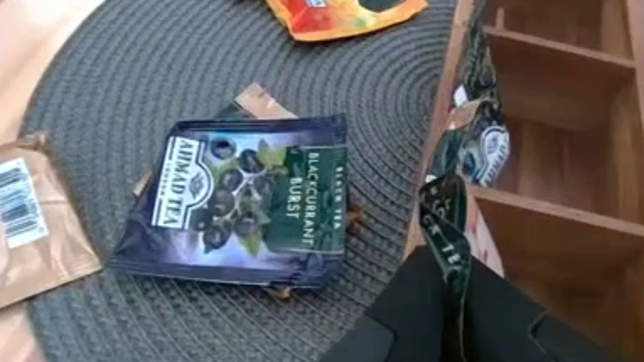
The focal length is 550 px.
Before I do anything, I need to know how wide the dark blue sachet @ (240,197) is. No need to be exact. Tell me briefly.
About 3 in.

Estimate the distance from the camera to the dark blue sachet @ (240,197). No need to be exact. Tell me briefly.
Around 7 in.

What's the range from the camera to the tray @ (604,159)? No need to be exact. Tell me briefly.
9 in or so.

